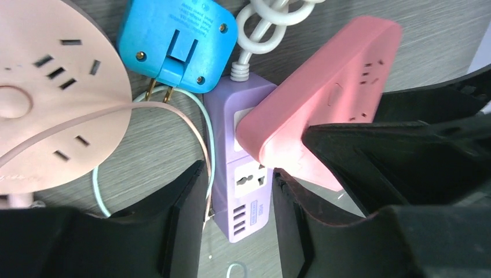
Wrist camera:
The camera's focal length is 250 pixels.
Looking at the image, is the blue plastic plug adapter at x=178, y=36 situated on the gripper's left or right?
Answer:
left
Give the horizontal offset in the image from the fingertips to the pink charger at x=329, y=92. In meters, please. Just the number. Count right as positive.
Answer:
0.059
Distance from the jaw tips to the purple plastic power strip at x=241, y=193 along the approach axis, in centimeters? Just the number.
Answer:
2.2
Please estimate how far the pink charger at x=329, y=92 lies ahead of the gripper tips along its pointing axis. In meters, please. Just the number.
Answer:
0.047
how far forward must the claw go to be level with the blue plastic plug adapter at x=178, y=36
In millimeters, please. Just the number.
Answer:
57
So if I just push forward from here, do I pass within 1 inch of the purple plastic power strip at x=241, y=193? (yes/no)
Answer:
no
